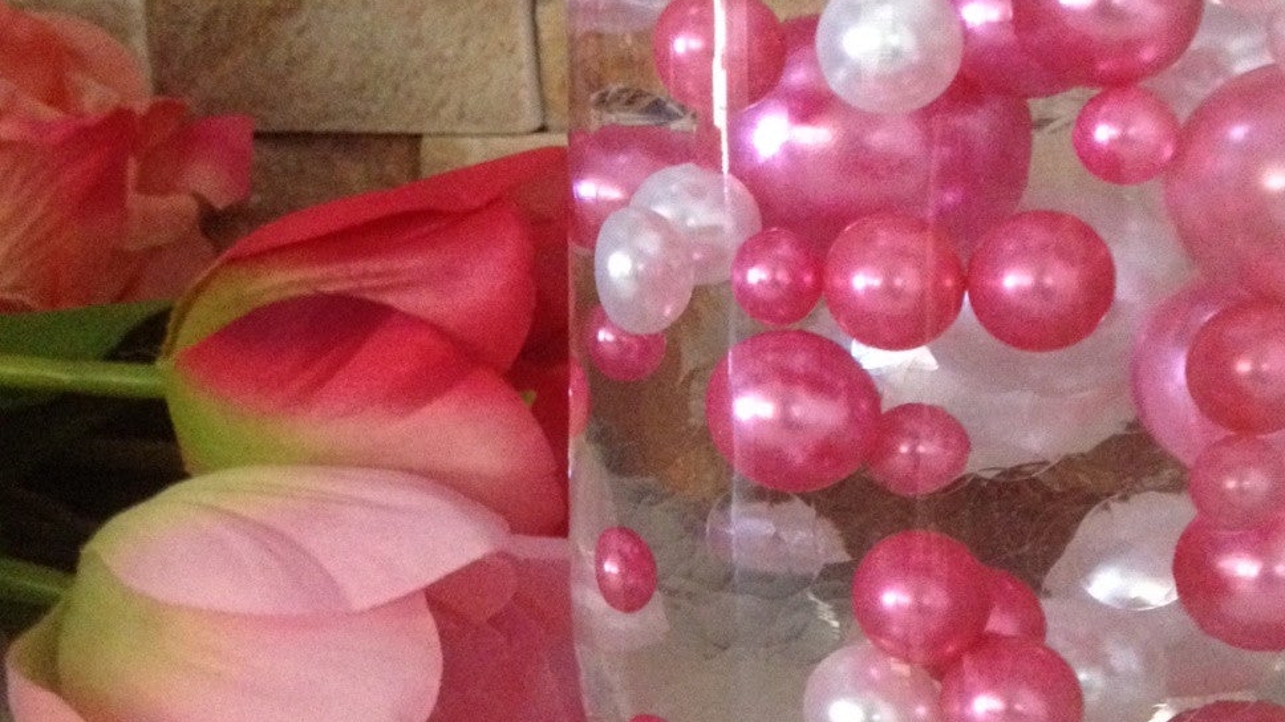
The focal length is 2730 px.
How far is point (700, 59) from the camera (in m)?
0.34
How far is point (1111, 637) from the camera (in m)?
0.34
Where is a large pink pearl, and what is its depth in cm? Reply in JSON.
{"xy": [878, 155], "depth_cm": 33.0}
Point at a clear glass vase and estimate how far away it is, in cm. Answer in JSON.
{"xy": [1025, 315], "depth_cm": 32.6}
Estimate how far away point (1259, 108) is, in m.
0.32
